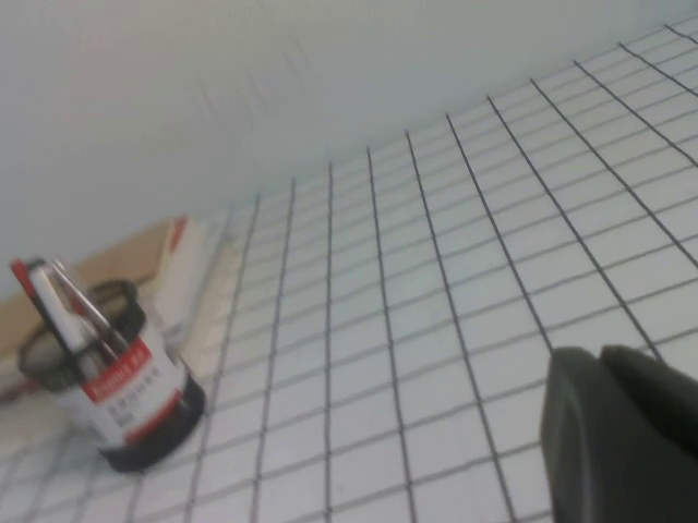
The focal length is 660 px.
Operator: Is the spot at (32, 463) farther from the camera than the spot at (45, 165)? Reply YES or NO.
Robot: NO.
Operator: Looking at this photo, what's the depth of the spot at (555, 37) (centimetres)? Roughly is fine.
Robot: The spot at (555, 37) sits 70 centimetres from the camera.
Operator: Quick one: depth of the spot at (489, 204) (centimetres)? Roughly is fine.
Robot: Along the camera's viewing axis, the spot at (489, 204) is 54 centimetres out.
